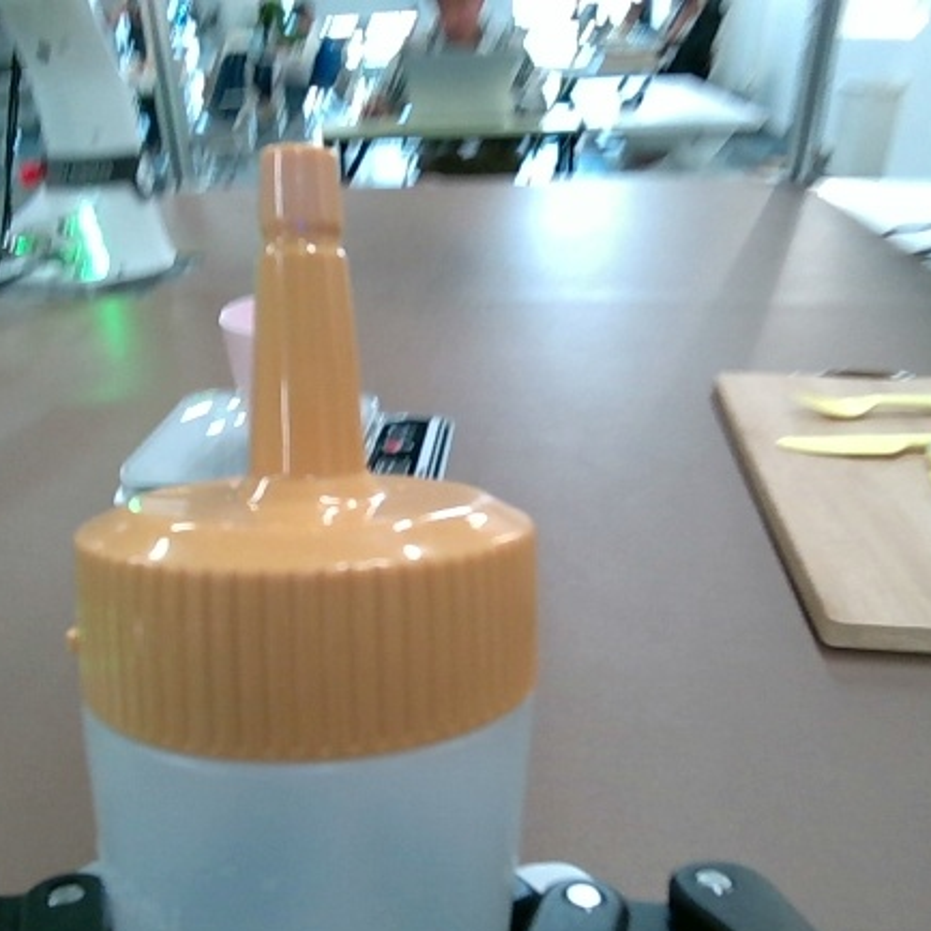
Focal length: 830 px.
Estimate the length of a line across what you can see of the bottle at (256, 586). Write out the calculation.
Physical span: about 4.3 cm
Endpoints: (78, 586), (535, 586)
Span in the image = 535 - 78 = 457 px
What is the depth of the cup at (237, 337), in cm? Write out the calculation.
Physical span: about 5.5 cm
Endpoints: (237, 299), (237, 389)
Span in the image = 389 - 299 = 90 px
Distance from the camera = focal length * physical span / span in the image = 830 * 5.5 / 90 = 50.7 cm
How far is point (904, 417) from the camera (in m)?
0.585
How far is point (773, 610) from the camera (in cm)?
43.1
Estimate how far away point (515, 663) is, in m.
0.078
